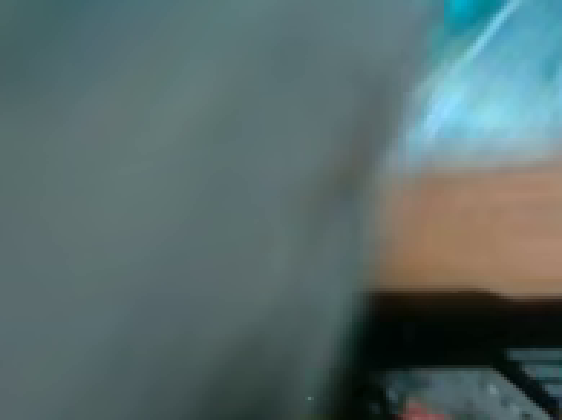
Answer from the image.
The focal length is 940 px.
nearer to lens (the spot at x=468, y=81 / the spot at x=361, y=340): spot at x=468, y=81
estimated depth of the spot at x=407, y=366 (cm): 42
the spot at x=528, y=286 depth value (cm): 36
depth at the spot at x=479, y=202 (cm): 32
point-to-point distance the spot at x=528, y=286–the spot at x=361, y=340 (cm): 10
